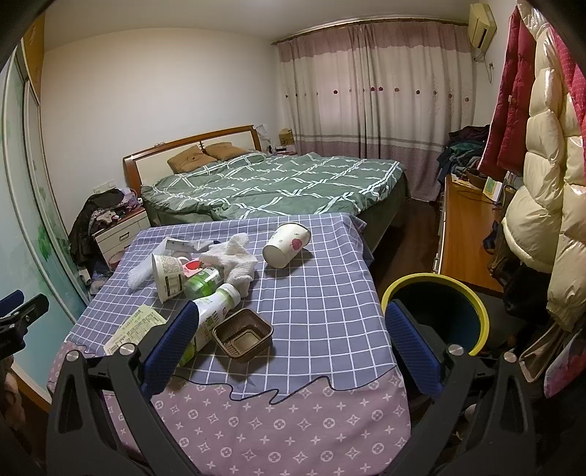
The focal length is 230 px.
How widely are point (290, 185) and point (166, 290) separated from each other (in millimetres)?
1287

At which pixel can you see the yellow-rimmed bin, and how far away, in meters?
(437,314), 0.432 meters

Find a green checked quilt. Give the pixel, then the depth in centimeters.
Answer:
[278,186], 153.2 centimeters

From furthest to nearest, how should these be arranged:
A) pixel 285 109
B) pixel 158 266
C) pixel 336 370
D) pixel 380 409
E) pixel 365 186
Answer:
pixel 285 109 > pixel 365 186 > pixel 158 266 > pixel 336 370 > pixel 380 409

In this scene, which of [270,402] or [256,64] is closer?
[270,402]

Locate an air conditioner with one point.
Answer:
(483, 22)

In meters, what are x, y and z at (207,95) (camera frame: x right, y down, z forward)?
(-1.083, -1.868, 2.341)

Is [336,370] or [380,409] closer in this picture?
[380,409]

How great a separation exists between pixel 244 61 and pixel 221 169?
1.95 meters

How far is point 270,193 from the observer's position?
140.8 cm

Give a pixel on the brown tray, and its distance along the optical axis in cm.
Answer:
(243,336), 29.8 cm

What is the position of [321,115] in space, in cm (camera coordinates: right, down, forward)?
(45.6, -184.8, 298.1)

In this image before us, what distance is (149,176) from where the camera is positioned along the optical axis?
6.625 feet

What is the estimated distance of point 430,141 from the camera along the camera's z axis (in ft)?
7.31

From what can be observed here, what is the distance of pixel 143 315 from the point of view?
29.8cm

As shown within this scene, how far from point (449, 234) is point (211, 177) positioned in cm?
198.1

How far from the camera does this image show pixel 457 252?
685 mm

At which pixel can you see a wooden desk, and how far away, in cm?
(467,234), 77.6 cm

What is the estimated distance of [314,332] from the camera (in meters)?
0.30

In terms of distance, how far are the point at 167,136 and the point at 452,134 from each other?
3218 millimetres

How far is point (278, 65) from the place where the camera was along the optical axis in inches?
115.05

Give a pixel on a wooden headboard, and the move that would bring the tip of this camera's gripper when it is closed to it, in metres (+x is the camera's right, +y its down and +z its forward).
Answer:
(177, 143), offset (-1.315, -1.152, 2.080)

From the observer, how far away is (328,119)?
295.1 centimetres
